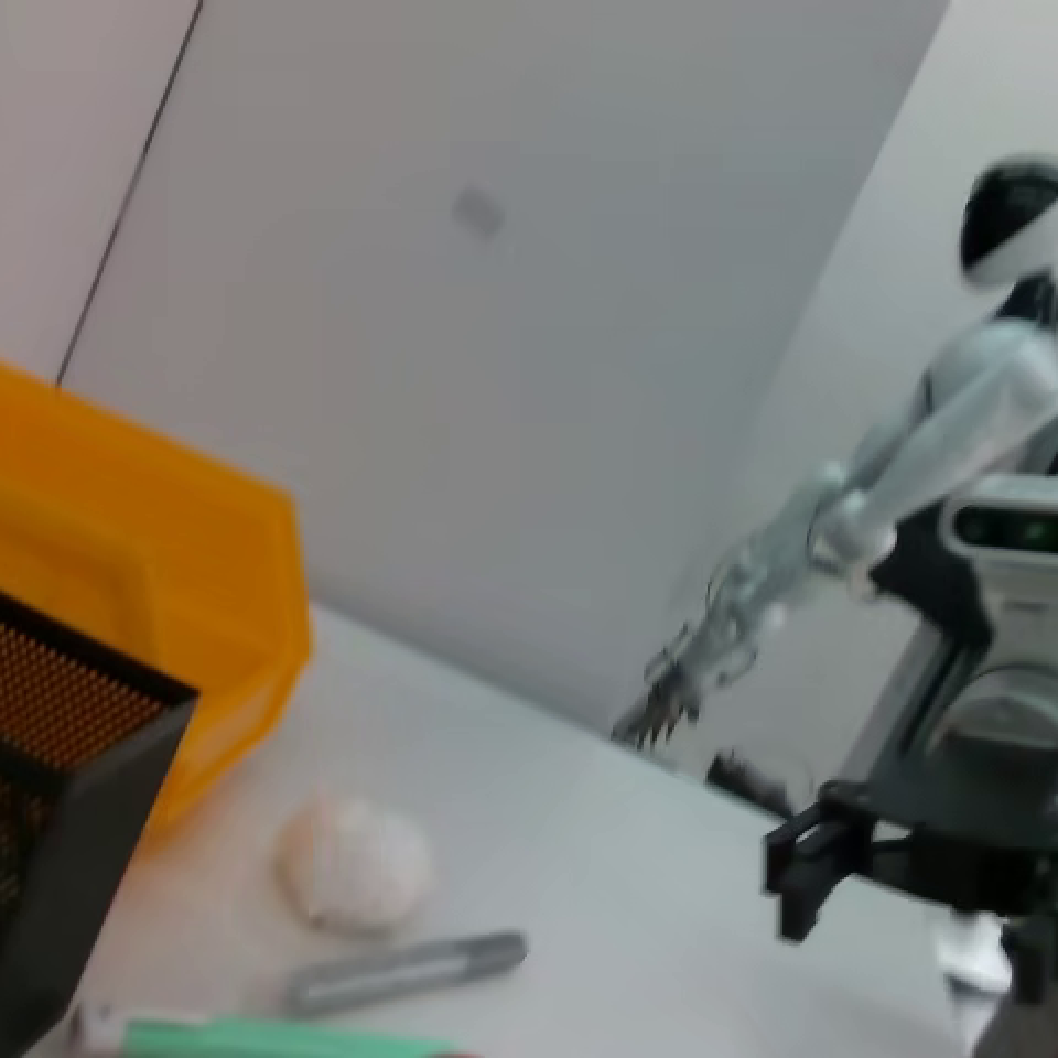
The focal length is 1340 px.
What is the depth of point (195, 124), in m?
0.80
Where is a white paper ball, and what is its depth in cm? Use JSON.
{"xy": [353, 860], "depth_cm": 47.5}
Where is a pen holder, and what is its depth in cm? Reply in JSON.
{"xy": [58, 781], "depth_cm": 30.0}
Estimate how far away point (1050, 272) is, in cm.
198.4
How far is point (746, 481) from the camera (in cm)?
251.2
